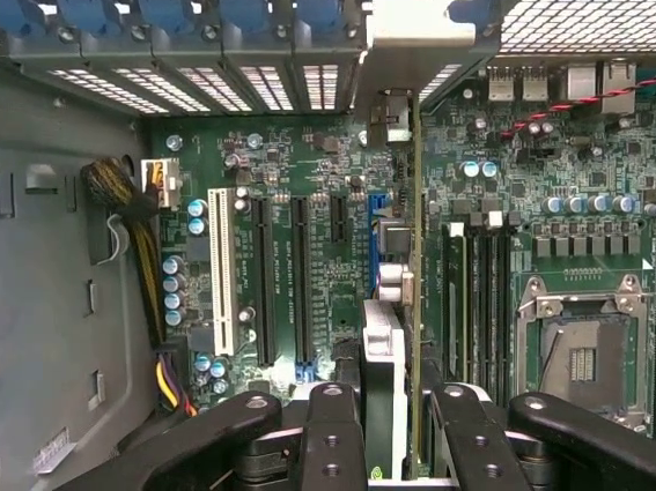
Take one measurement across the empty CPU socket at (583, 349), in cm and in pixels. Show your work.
Real span ≈ 7.7 cm
Endpoints: (516, 349), (646, 349)
Span in pixels = 646 - 516 = 130 px
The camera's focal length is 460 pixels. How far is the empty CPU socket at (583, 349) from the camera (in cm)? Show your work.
Distance = focal length · real span / span in pixels = 460 · 7.7 / 130 = 27.2 cm
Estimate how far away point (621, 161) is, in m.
0.252
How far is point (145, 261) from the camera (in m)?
0.225
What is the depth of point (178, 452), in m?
0.082
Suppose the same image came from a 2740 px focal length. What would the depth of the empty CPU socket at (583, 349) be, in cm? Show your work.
Distance = focal length · real span / span in pixels = 2740 · 7.7 / 130 = 162.3 cm
